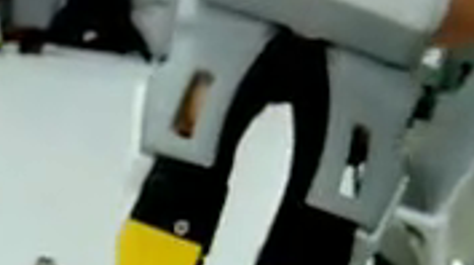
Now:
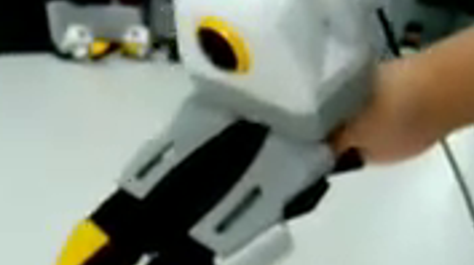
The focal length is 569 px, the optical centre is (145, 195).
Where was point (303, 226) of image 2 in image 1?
hidden
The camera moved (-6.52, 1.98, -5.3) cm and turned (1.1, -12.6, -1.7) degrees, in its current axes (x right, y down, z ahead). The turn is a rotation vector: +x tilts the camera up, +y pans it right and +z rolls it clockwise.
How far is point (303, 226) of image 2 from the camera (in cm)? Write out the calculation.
In image 1: hidden, so can't triangulate
Estimated depth ≈ 57.1 cm
